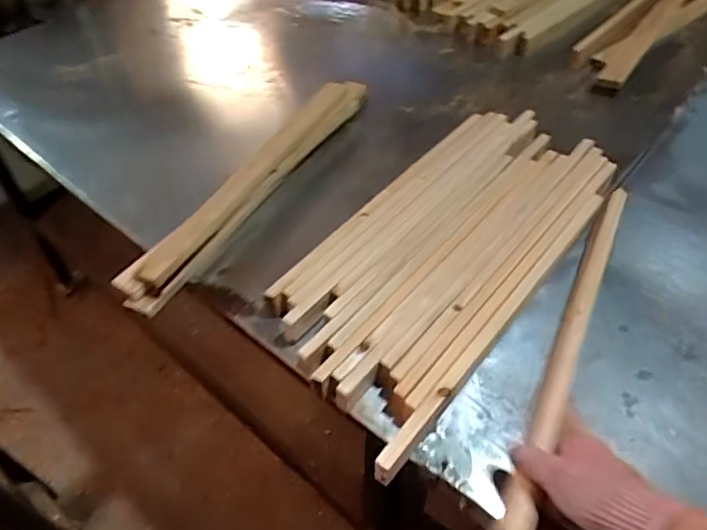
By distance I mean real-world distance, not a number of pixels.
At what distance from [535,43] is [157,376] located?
1.166m

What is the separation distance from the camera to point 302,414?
54.24 inches

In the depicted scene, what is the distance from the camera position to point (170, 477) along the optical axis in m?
1.322

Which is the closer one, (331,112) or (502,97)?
(331,112)

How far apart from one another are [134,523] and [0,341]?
685 mm

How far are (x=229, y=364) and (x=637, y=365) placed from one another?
90.3 cm

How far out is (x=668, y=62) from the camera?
3.268 feet

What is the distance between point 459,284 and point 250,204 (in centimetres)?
32.5

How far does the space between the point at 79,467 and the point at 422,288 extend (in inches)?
40.71

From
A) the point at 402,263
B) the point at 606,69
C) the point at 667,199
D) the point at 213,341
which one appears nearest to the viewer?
the point at 402,263

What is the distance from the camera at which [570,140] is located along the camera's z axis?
0.861 metres

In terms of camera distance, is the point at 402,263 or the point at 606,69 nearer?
the point at 402,263

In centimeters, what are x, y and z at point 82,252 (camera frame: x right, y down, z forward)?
(-66.3, -3.1, 134.5)

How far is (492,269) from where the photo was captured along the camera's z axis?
0.686 metres

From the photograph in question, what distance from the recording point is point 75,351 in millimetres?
1506

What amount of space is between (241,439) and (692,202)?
1.062 meters

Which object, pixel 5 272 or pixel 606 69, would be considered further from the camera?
pixel 5 272

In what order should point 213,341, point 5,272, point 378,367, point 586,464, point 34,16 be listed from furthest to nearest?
point 34,16 → point 5,272 → point 213,341 → point 378,367 → point 586,464

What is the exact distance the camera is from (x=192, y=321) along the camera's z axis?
124.4cm

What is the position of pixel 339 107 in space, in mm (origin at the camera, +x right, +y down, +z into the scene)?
(-23, -258, 919)

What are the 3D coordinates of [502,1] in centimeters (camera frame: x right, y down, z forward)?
(30.5, -54.0, 117.6)

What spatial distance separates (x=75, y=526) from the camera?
1.092 m

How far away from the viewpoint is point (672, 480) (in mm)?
576
